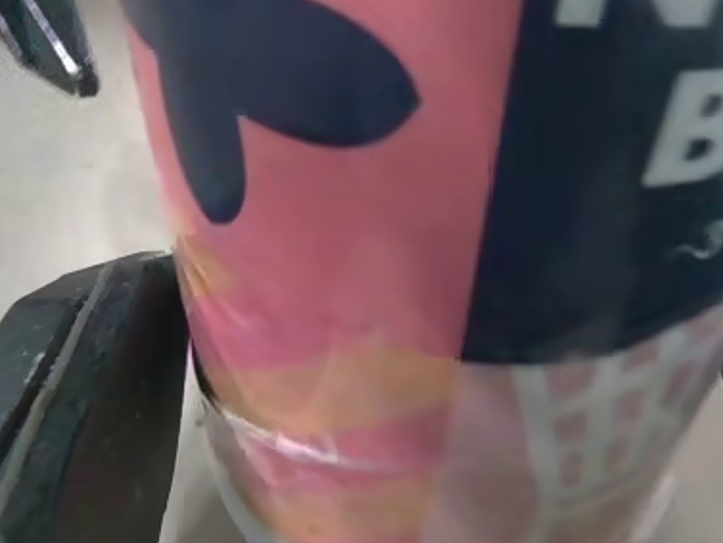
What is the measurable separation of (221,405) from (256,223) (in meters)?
0.027

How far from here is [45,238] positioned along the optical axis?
0.122m

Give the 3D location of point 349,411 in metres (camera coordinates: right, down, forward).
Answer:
(-0.001, 0.012, 0.064)

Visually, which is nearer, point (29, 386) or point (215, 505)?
point (29, 386)

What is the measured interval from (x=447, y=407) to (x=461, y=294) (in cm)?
1.2

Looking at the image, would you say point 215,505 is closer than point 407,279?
No

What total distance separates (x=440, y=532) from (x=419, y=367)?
21 millimetres

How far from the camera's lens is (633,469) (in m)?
0.071

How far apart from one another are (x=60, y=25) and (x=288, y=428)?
77mm

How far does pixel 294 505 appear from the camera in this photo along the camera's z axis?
0.249 ft

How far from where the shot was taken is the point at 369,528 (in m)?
0.073

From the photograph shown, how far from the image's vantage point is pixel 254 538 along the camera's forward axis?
9.1 centimetres

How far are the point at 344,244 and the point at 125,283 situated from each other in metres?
0.030

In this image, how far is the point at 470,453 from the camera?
0.211 ft

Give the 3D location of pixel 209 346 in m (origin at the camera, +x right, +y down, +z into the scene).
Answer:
(-0.014, 0.007, 0.070)

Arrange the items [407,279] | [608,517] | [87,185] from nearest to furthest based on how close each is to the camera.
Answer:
[407,279] < [608,517] < [87,185]

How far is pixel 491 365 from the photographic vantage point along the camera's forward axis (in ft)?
0.190

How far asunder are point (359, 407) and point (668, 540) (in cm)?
5.2

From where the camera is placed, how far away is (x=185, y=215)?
6.1 cm

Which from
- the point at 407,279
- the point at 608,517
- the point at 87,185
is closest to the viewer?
the point at 407,279

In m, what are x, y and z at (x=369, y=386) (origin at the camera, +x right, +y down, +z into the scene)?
(0.001, 0.009, 0.061)

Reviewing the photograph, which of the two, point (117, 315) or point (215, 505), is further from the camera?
point (215, 505)

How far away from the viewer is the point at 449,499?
0.222ft
